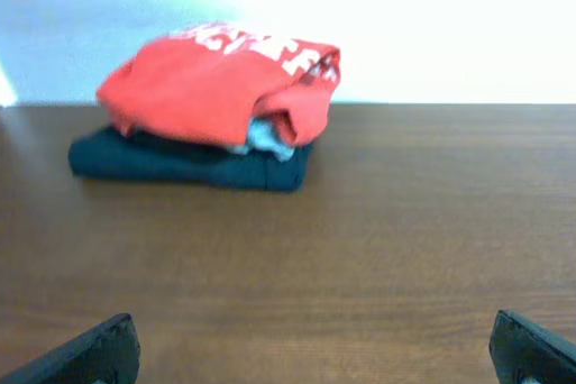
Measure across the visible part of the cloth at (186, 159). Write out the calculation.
Real size: about 25.9 cm
Opposite edges: (70, 149), (306, 170)
Size in the image = sqrt((306 - 70)^2 + (170 - 149)^2) = 237 px
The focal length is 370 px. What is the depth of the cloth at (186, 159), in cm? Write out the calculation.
Distance = focal length * real size / size in the image = 370 * 25.9 / 237 = 40.4 cm
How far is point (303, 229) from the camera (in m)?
0.340
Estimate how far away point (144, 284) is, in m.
0.290
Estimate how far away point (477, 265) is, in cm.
30.1
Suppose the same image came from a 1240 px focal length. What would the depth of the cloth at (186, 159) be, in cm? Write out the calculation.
Distance = focal length * real size / size in the image = 1240 * 25.9 / 237 = 135.5 cm
